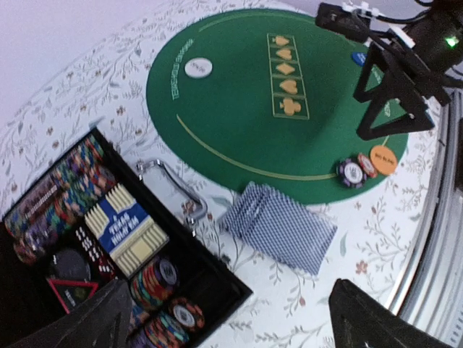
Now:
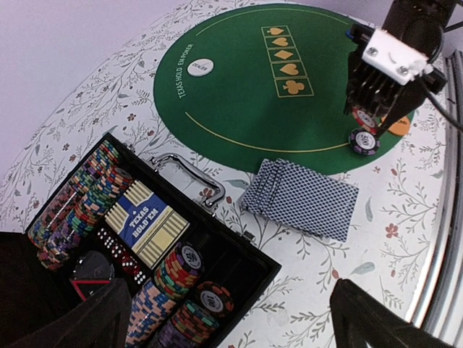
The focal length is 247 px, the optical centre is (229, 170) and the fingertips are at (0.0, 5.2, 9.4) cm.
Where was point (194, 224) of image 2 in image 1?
[174, 240]
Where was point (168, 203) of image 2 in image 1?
[150, 213]
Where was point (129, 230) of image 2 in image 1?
[109, 235]
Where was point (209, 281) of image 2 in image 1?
[183, 298]
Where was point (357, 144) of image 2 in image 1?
[344, 176]
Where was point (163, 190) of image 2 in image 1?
[146, 200]
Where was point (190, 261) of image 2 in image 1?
[167, 276]
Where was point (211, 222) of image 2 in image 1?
[191, 241]
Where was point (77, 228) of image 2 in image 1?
[55, 226]
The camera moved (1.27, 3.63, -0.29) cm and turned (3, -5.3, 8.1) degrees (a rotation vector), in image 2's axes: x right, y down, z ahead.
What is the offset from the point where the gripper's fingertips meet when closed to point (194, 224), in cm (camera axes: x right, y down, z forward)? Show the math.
Same point in image 1: (174, 240)
Lens distortion: small
Without the rotation = (174, 240) rotated by (-3, 5.3, -8.1) degrees = (208, 259)
Disparity in y = 259 - 224 = 35 px
Pixels from centre = 259 - 170 = 89 px
Depth = (focal length * move down - pixels from centre * move ahead) / disparity = (247 * 3.63 - 89 * (-0.29)) / 35 = (896.61 - (-25.81)) / 35 = 922.42 / 35 = 26.4 cm
Right of the camera = (x - centre x) * depth / focal length = (194 - 229) * 26.4 / 247 = -3.7 cm
Down from the camera = (y - centre y) * depth / focal length = (224 - 170) * 26.4 / 247 = 5.8 cm
From the fingertips = (right, down, depth) - fingertips = (-3.7, 5.8, 26.4) - (0.0, 5.2, 9.4) = (-3.7, 0.6, 17.0) cm
Between the fingers? no
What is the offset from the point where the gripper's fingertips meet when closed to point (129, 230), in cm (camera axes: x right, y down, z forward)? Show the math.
Same point in image 1: (109, 235)
Lens distortion: too large to triangulate
Depth ≈ 25.7 cm
Right of the camera ≈ -11.2 cm
Down from the camera ≈ 6.6 cm
From the fingertips = (right, down, depth) - fingertips = (-11.2, 6.6, 25.7) - (0.0, 5.2, 9.4) = (-11.2, 1.4, 16.3) cm
Between the fingers? no
